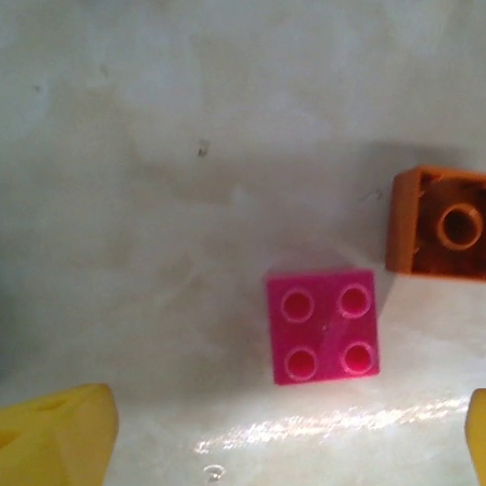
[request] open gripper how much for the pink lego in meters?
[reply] I'd put it at 0.030 m.
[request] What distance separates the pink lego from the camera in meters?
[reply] 0.120 m from the camera.
